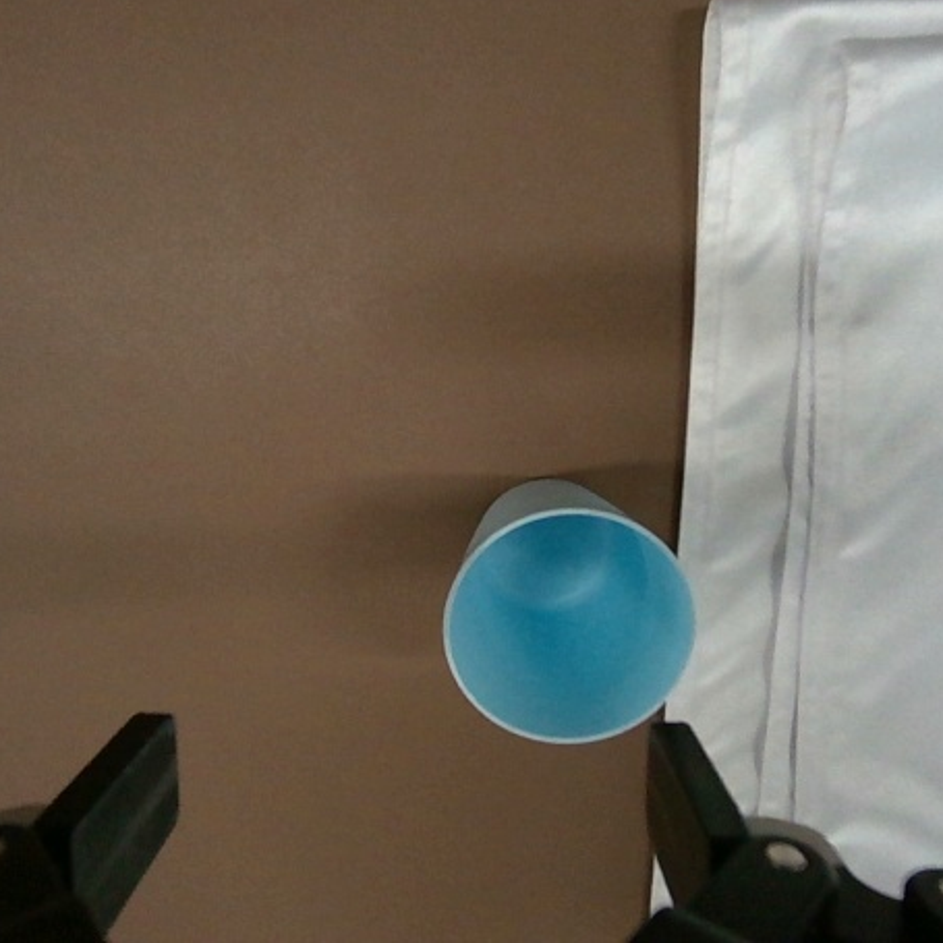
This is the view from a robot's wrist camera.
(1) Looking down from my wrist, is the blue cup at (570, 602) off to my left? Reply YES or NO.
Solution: NO
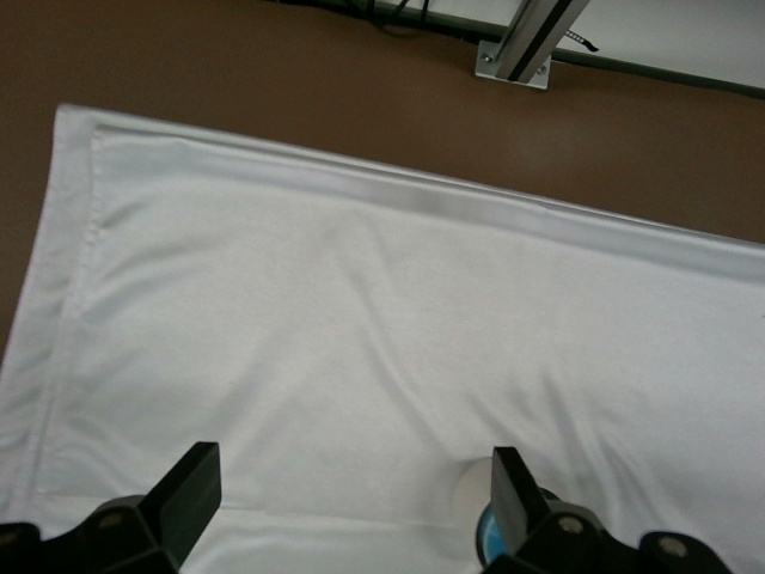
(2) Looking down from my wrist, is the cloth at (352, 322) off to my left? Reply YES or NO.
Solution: YES
